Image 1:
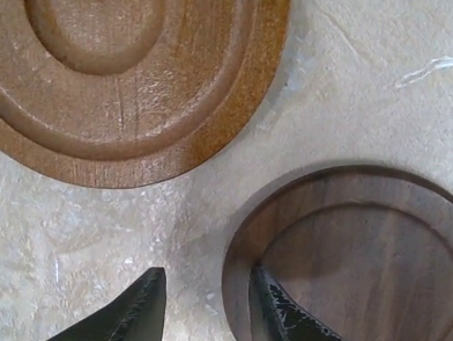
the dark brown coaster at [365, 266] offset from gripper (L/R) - 2.0 inches right
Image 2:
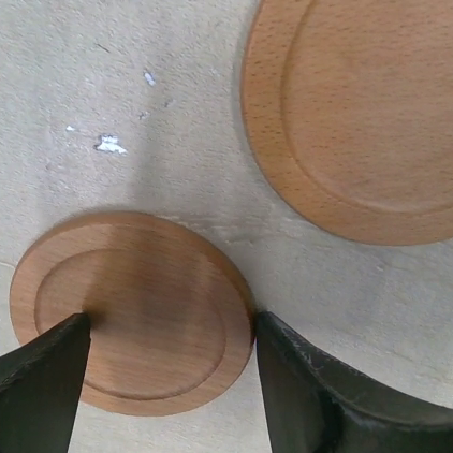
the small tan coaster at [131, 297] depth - 5.7 inches
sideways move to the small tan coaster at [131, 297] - 0.5 inches left
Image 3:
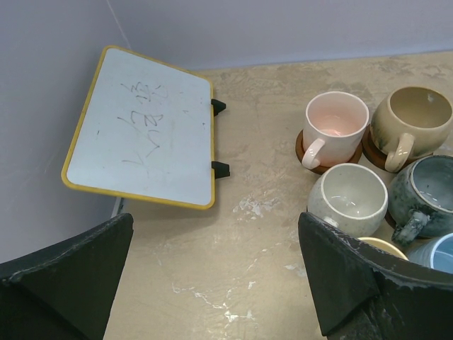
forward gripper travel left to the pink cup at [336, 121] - 10.7 inches
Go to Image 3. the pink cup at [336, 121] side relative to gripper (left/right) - right
